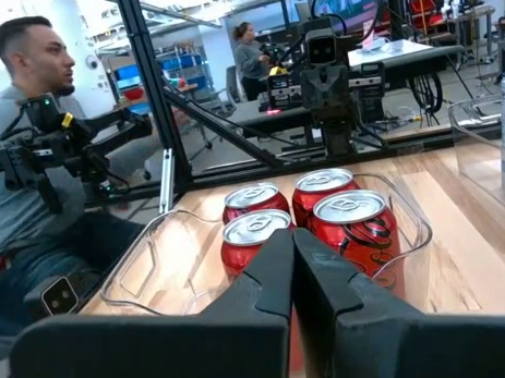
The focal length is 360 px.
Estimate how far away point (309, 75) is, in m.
0.55
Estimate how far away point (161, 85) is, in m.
0.76
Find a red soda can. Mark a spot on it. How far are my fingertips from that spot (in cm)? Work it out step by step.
Where the fingertips would meet: pixel (289, 244), depth ≈ 10.9 cm
Red soda can: pixel (251, 229), depth ≈ 27.0 cm
Forward = object depth - fingertip depth = 27.0 - 10.9 = 16.1 cm
Right of the fingertips ≈ -1.3 cm
Down from the fingertips ≈ 1.6 cm
Distance = sqrt(forward^2 + right^2 + down^2) = sqrt(16.1^2 + (-1.3)^2 + 1.6^2) = 16.2 cm
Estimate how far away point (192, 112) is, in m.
0.77
